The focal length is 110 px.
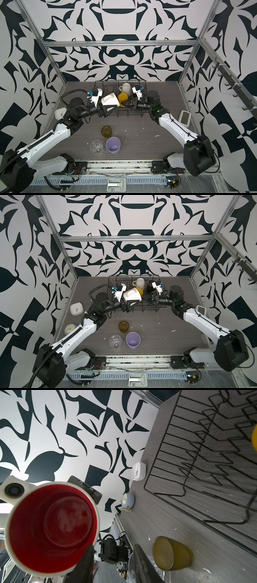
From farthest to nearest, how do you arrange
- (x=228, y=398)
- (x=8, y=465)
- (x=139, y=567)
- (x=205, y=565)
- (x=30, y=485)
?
(x=8, y=465)
(x=228, y=398)
(x=205, y=565)
(x=30, y=485)
(x=139, y=567)

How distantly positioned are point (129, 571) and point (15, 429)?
2.655ft

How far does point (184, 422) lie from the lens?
461 mm

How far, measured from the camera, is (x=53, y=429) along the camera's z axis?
0.546 metres

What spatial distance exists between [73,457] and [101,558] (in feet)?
1.740

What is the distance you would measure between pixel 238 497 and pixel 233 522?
0.167ft

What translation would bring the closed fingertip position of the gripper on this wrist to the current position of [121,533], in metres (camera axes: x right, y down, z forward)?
(-0.034, 0.214, 0.555)

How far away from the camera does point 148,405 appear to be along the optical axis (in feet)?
2.306

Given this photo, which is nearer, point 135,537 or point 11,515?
point 11,515

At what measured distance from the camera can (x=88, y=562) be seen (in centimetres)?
7.2

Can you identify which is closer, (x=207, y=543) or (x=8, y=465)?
(x=207, y=543)

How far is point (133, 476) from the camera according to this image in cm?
65.0

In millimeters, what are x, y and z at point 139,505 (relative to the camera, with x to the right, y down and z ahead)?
(53, 95, 577)

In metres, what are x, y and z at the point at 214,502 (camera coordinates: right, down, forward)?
(0.210, 0.038, 0.299)

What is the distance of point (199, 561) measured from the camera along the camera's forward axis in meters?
0.290

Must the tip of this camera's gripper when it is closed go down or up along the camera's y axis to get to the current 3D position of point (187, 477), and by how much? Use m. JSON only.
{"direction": "up", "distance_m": 0.078}

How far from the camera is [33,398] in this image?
19.08 inches

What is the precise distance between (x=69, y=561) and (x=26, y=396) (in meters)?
0.756

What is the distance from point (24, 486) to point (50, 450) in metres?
0.547

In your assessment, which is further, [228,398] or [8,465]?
[8,465]

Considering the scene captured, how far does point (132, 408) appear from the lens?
2.216 feet

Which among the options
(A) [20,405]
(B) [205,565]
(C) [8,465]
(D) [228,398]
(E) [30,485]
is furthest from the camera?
(C) [8,465]

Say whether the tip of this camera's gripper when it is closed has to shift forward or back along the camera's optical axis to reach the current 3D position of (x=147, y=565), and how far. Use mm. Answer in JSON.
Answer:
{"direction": "back", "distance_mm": 23}

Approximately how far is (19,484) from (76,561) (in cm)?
13.6

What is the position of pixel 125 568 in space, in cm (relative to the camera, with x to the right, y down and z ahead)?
(-1.7, 35.3, 49.5)

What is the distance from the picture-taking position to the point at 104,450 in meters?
0.675

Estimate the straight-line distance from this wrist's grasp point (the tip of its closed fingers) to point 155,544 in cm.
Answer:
26.7
